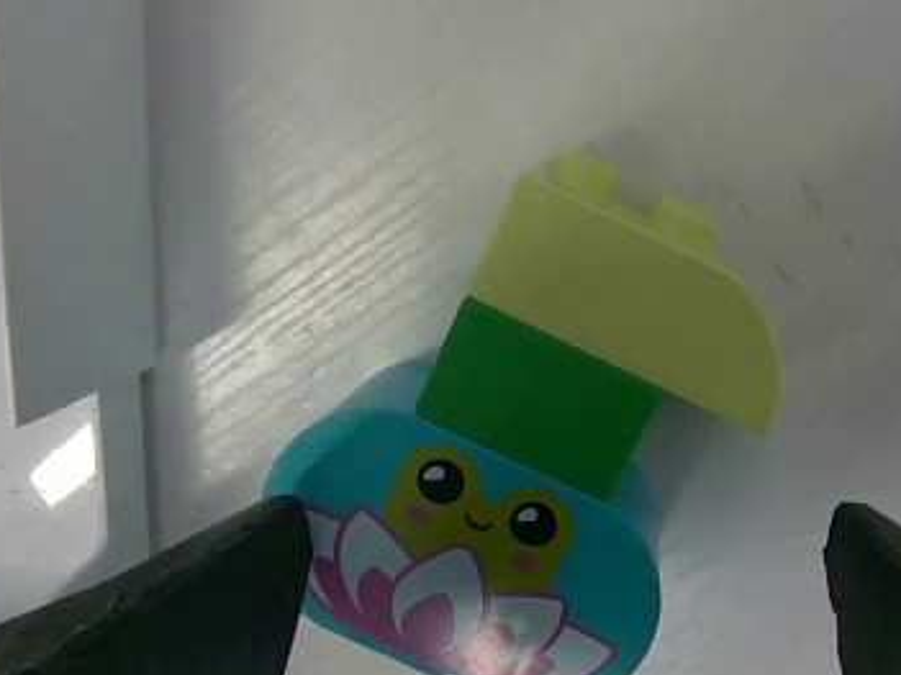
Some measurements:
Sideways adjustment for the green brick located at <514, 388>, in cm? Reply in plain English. In the left-right direction, the green brick located at <514, 388> is displaced from the claw by 0.7cm to the left.
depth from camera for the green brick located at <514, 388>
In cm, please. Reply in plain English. The camera sees the green brick located at <514, 388> at a depth of 14.3cm.
